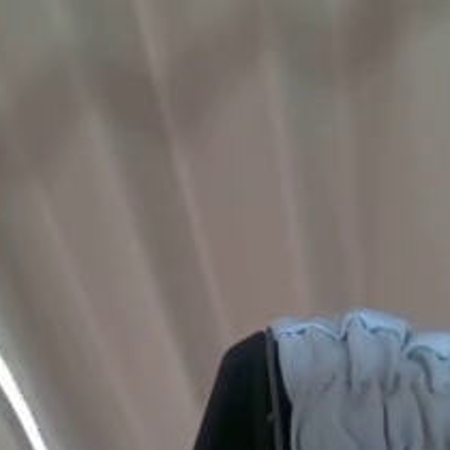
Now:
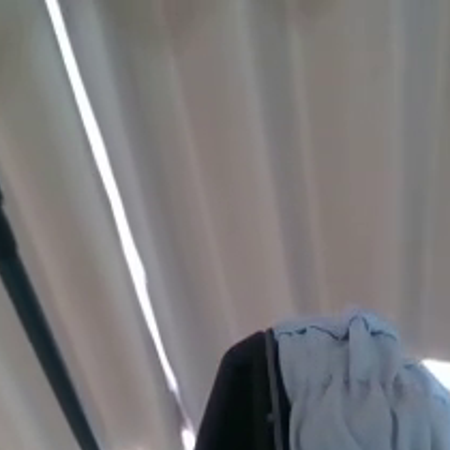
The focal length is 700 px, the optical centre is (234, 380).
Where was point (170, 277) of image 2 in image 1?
[66, 422]
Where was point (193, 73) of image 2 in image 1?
[64, 207]
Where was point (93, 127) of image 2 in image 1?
out of view
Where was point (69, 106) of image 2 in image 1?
out of view
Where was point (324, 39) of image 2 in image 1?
[207, 162]
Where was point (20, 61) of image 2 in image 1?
out of view
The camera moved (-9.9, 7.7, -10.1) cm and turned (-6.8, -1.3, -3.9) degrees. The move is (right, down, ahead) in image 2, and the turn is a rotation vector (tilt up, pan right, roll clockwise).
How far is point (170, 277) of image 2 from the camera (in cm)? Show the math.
Match in image 1: (66, 422)
Lens distortion: small
Without the rotation = (66, 422) rotated by (6.8, 1.3, 3.9) degrees = (83, 328)
Disparity in x = 83 − 170 = -87 px
Pixels from centre = 83 − 234 = -151 px
Depth = (focal length × move right − pixels from centre × move ahead) ÷ disparity = (700 × (-9.9) − (-151) × (-10.1)) ÷ (-87) = (-6930 − 1525.1) ÷ (-87) = -8455.1 ÷ (-87) = 97.2 cm
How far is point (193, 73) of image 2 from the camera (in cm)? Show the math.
Match in image 1: (64, 207)
Lens distortion: small
Without the rotation = (64, 207) rotated by (6.8, 1.3, 3.9) degrees = (90, 106)
Disparity in x = 90 − 193 = -103 px
Pixels from centre = 90 − 234 = -144 px
Depth = (focal length × move right − pixels from centre × move ahead) ÷ disparity = (700 × (-9.9) − (-144) × (-10.1)) ÷ (-103) = (-6930 − 1454.4) ÷ (-103) = -8384.4 ÷ (-103) = 81.4 cm
